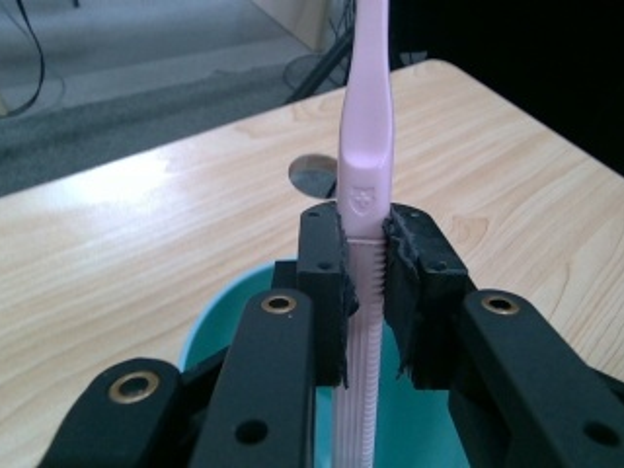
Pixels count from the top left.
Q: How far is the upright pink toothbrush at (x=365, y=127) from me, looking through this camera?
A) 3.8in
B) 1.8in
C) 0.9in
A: A)
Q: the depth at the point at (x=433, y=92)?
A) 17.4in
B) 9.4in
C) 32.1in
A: A)
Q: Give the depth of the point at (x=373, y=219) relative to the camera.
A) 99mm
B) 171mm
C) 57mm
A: A)
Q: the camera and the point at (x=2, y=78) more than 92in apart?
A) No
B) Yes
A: A)
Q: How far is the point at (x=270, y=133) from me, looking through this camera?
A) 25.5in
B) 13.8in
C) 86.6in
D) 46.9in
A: B)
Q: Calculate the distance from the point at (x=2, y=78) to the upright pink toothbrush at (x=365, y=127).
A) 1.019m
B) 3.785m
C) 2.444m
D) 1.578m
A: D)
